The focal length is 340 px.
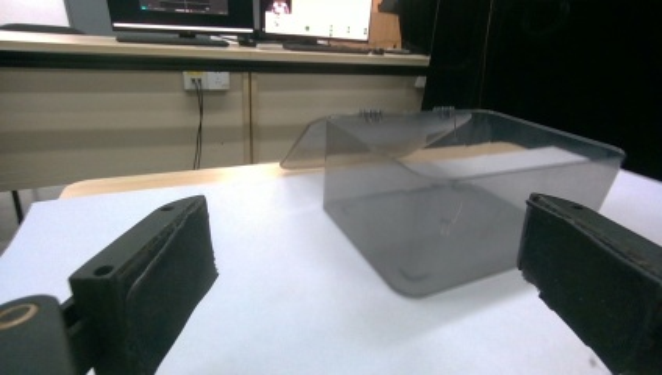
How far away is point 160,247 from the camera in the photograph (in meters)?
0.069

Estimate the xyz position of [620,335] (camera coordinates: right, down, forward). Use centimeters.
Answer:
(5.6, 2.9, 6.6)

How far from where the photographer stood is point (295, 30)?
1.719 metres

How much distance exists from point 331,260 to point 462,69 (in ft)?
4.564

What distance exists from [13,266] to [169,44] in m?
1.431

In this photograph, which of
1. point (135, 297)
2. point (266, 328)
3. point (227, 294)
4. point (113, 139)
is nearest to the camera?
point (135, 297)

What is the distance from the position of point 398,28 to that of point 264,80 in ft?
3.358

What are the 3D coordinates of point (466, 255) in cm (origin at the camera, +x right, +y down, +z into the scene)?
(10.1, 5.1, 25.6)

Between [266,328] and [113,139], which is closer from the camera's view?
[266,328]

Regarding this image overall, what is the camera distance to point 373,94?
1.734m

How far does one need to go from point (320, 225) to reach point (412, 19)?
2.020 metres

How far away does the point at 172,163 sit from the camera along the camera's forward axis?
141.8cm

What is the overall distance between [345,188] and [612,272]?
24.5 cm

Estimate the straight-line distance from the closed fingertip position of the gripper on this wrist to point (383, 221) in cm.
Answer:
14.7

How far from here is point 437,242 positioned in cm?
23.6

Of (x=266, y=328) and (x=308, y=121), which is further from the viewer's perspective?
(x=308, y=121)

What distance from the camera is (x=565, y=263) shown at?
0.079m

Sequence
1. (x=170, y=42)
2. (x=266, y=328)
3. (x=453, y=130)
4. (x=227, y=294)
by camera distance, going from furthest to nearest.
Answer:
(x=170, y=42)
(x=453, y=130)
(x=227, y=294)
(x=266, y=328)

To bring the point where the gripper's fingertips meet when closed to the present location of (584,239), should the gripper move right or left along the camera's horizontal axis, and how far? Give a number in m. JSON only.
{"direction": "right", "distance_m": 0.046}

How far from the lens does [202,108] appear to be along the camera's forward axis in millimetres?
1376

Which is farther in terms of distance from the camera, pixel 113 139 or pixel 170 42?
pixel 170 42

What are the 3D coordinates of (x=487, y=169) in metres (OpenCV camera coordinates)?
(0.199, -0.023, 0.431)

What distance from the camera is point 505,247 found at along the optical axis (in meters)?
0.274

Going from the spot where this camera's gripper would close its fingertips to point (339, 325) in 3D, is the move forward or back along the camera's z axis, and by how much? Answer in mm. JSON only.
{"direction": "forward", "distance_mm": 112}

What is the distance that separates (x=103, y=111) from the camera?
1229 millimetres

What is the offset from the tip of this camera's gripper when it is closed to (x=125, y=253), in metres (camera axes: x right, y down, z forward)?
(-0.048, 0.005, -0.050)

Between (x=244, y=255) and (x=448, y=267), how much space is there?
0.165 m
